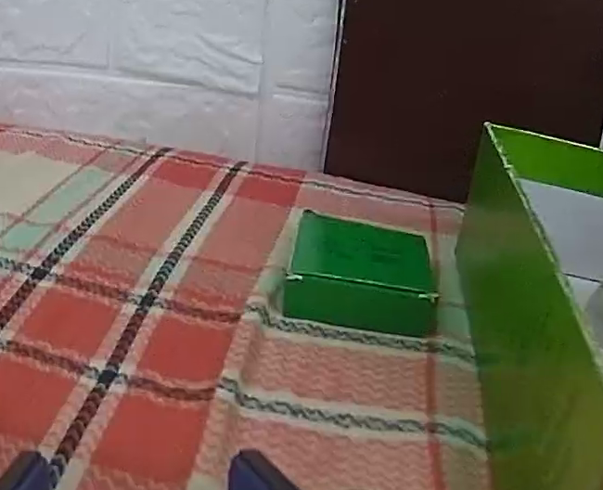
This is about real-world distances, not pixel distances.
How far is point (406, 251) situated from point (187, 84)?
218 millimetres

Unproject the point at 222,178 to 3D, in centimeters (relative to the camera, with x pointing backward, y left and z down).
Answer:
(-40.0, 4.5, -3.9)

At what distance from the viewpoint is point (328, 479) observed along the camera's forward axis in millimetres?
198

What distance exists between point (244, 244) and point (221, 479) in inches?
6.01

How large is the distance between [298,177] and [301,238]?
0.422 ft

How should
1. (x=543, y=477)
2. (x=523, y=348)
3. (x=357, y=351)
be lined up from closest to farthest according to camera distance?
(x=543, y=477) < (x=523, y=348) < (x=357, y=351)

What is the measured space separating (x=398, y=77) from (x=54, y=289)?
0.813 feet

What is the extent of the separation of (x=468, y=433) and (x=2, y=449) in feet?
0.497

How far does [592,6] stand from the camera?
1.220 feet

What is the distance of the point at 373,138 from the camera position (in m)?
0.431

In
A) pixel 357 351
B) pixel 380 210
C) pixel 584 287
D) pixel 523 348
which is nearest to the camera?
pixel 523 348

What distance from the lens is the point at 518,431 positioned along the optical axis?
19.8cm

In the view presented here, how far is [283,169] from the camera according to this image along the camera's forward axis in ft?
1.417

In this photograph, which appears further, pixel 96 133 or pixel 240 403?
pixel 96 133

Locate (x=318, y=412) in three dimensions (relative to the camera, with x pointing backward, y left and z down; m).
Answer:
(-0.224, -0.007, 0.055)

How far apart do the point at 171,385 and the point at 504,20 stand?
0.294 metres

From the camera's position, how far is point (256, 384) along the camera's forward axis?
0.763 feet

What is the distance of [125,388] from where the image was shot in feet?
0.727

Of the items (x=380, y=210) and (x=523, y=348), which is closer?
(x=523, y=348)

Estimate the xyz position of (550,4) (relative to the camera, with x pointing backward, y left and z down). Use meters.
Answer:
(-0.377, -0.153, -0.142)

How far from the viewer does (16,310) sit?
0.816ft

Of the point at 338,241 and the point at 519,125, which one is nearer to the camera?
the point at 338,241

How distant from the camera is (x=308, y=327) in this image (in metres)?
0.269
